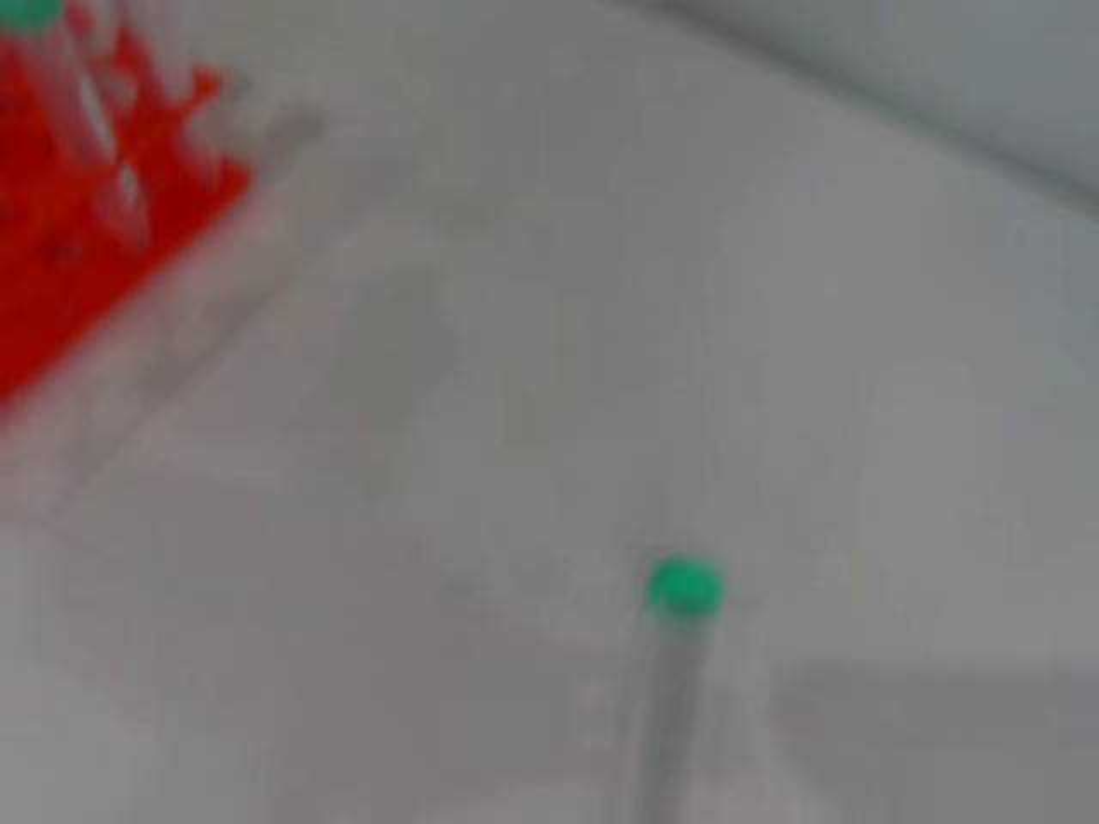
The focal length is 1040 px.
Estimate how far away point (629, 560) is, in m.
0.333
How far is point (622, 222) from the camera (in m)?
0.400
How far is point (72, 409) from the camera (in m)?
0.344
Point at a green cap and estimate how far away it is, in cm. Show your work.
Pixel: (684, 584)
Endpoints: (648, 581), (721, 592)
Size in pixels = sqrt((721 - 648)**2 + (592 - 581)**2) = 74 px
True size ~ 2.4 cm
Distance = focal length * true size / size in pixels = 1040 * 2.4 / 74 = 33.7 cm
